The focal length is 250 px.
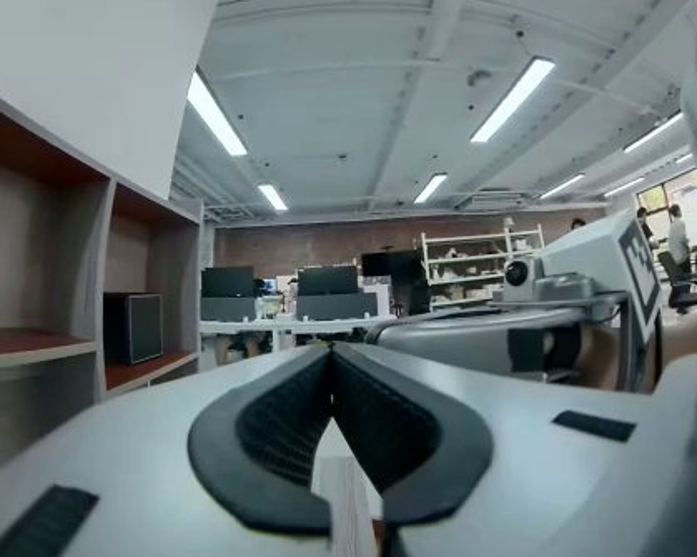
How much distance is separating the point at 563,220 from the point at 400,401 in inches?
269.24

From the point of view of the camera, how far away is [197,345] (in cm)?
46.9

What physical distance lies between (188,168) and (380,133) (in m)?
2.724

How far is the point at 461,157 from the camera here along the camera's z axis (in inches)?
136.27

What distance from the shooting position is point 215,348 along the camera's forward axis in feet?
9.408

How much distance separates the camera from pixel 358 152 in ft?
10.376

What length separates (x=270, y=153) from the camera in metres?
2.972

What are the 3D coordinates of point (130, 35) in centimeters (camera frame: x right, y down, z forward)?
(-48.1, -51.0, 26.6)

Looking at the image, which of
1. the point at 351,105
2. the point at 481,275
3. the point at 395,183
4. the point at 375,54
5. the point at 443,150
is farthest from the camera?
the point at 481,275

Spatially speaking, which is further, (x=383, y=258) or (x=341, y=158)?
(x=383, y=258)

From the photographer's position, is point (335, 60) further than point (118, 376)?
Yes

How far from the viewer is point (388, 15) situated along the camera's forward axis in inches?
45.77

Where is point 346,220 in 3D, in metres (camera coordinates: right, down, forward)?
(-0.027, -1.148, 4.850)

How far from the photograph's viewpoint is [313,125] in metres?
2.483

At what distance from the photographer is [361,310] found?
2523mm

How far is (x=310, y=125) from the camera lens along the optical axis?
2477 mm

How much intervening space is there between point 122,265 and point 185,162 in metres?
3.321

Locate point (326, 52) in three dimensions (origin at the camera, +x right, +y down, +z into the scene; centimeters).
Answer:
(-14.6, -177.5, 147.9)

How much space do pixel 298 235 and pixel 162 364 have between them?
4.596 metres

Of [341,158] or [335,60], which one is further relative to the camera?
[341,158]

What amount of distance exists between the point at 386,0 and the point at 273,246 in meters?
4.283

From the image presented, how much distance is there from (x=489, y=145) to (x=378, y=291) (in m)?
2.765

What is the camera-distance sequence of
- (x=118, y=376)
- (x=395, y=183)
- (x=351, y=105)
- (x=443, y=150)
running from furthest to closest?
(x=395, y=183)
(x=443, y=150)
(x=351, y=105)
(x=118, y=376)
